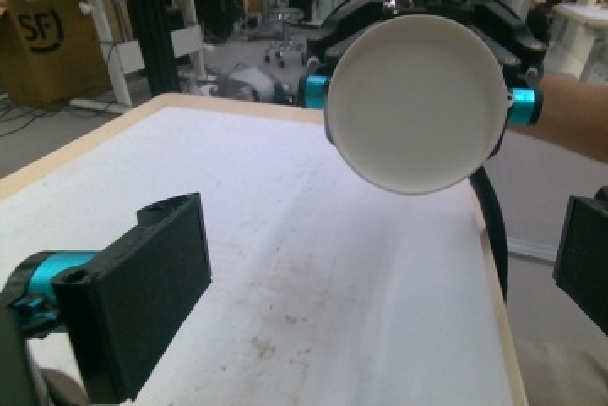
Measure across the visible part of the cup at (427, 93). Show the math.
Physical span ≈ 5.2 cm
Edges: (345, 162), (486, 45)
Apparent span = √((486 - 345)² + (162 - 45)²) = 183 px
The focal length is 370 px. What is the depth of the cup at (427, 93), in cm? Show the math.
Distance from the camera = focal length · physical span / apparent span = 370 · 5.2 / 183 = 10.5 cm
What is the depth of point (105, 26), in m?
1.832
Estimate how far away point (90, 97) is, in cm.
216.7
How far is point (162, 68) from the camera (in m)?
1.280
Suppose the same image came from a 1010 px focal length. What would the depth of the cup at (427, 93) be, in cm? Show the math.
Distance from the camera = focal length · physical span / apparent span = 1010 · 5.2 / 183 = 28.7 cm
